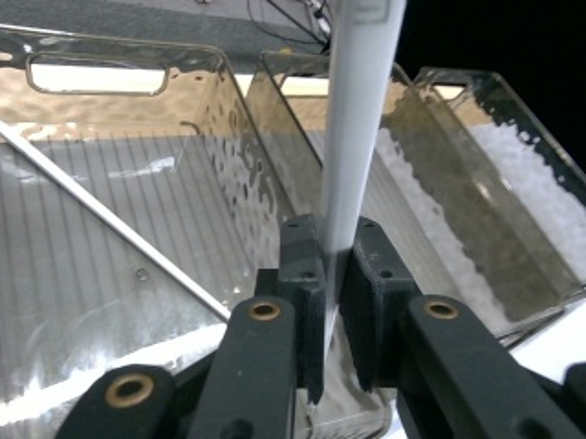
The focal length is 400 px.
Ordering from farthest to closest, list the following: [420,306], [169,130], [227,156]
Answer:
[169,130] > [227,156] > [420,306]

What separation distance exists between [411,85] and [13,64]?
0.31m

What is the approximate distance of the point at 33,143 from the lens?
0.26 metres

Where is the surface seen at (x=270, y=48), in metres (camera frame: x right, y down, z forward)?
(-0.090, -0.676, 1.564)

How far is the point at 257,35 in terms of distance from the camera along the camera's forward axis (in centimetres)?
158.0

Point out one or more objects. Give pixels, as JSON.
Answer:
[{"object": "silver chopstick", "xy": [356, 119]}]

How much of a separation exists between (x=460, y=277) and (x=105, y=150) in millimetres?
312

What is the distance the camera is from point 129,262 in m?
0.25

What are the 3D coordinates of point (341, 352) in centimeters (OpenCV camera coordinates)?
(3.4, 9.3, 27.9)

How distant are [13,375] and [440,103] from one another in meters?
0.40

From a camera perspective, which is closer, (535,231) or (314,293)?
(314,293)

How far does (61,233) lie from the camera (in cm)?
24.1

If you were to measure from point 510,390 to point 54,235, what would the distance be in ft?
0.84

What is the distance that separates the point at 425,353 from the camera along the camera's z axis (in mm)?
62

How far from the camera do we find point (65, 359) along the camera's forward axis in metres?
0.21

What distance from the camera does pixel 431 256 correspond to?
369 millimetres

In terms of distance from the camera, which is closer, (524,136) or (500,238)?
(500,238)

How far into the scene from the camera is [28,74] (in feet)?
0.80
